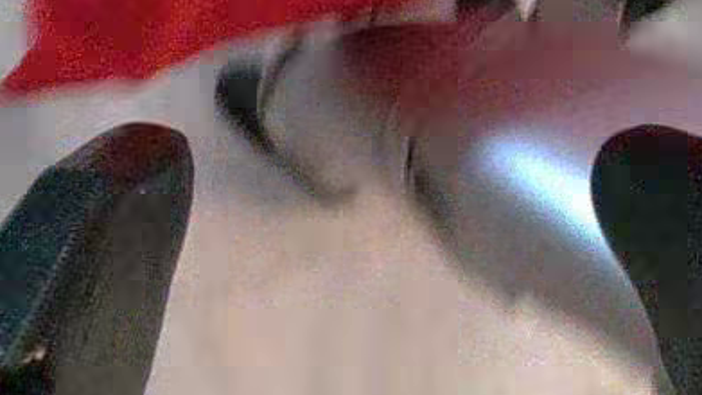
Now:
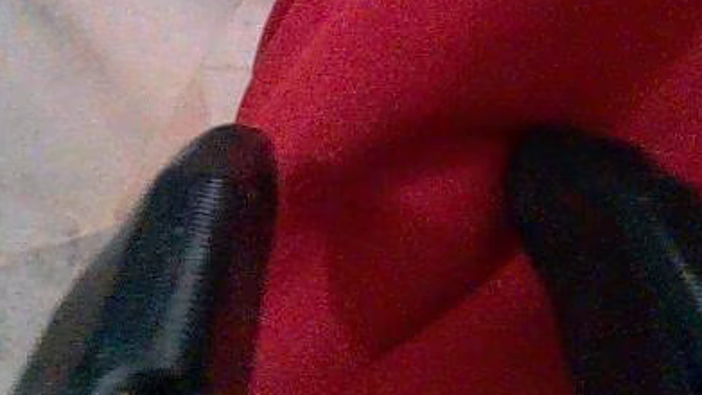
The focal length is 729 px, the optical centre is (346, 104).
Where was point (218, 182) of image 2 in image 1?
on the gripper
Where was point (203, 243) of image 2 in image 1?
on the gripper
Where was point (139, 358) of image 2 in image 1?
on the gripper
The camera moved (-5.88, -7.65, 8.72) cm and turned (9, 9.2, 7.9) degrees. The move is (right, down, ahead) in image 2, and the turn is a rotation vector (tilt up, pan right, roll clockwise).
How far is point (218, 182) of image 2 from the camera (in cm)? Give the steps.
Match in image 1: it moves with the camera, so can't triangulate
Depth by eye: about 7.7 cm
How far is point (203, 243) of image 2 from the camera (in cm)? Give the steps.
Match in image 1: it moves with the camera, so can't triangulate
Depth by eye: about 6.8 cm
